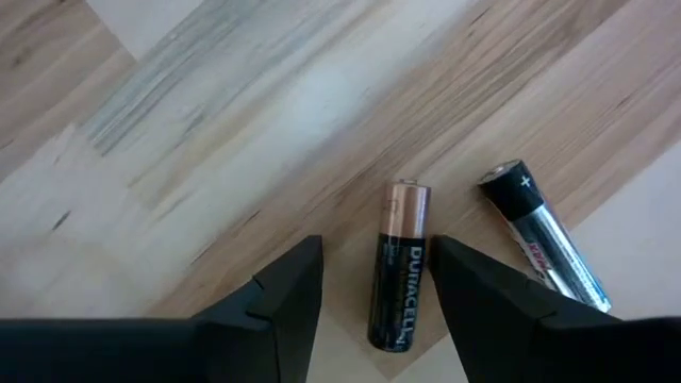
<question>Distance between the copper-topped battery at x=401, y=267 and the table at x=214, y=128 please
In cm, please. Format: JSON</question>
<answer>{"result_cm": 6.8}</answer>
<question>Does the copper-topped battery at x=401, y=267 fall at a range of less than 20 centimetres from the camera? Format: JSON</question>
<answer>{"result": true}</answer>
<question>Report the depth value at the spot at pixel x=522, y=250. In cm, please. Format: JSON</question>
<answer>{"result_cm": 10.1}</answer>
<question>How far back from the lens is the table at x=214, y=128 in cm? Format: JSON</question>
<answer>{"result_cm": 10.2}</answer>
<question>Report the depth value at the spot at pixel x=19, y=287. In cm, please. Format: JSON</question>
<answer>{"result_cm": 11.1}</answer>
